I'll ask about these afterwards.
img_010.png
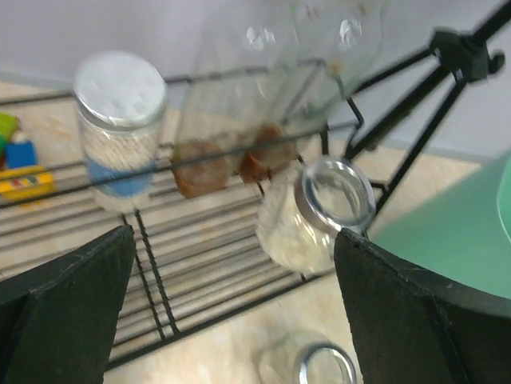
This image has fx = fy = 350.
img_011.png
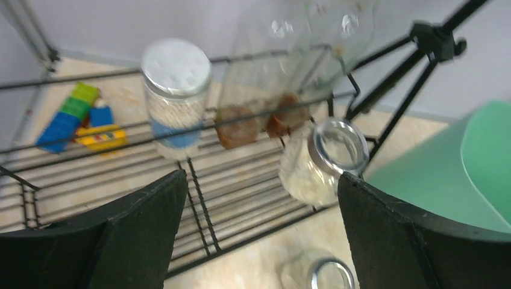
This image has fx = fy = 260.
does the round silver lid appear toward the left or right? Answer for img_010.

left

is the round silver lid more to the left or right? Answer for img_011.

left

